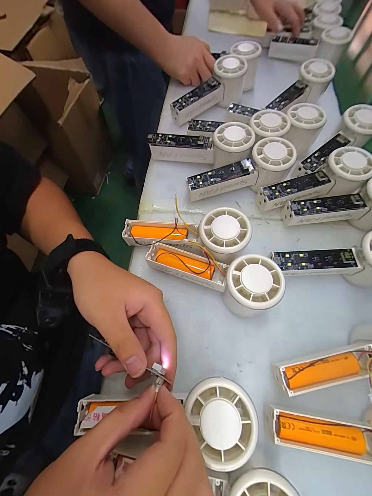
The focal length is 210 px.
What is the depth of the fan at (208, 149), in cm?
32.3
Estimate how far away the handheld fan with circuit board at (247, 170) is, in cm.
30.7
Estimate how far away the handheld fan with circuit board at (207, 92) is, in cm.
38.6
